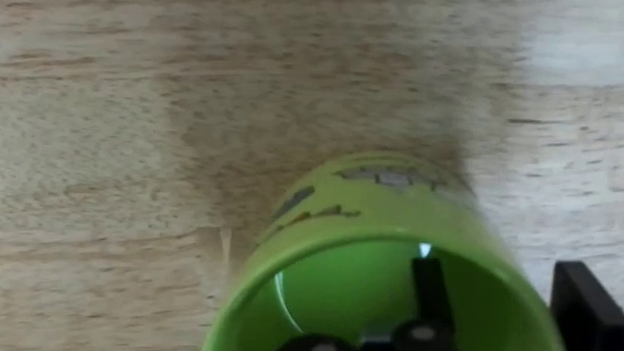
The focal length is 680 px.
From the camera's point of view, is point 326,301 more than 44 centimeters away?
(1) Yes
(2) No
(2) No
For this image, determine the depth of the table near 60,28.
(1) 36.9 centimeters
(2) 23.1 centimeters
(2) 23.1 centimeters
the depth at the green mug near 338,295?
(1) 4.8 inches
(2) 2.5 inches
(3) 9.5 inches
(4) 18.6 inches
(3) 9.5 inches
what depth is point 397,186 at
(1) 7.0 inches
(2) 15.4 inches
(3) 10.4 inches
(1) 7.0 inches
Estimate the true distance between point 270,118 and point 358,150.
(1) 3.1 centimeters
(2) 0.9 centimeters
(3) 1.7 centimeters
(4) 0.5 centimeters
(1) 3.1 centimeters
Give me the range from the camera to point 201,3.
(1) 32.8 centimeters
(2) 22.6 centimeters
(2) 22.6 centimeters
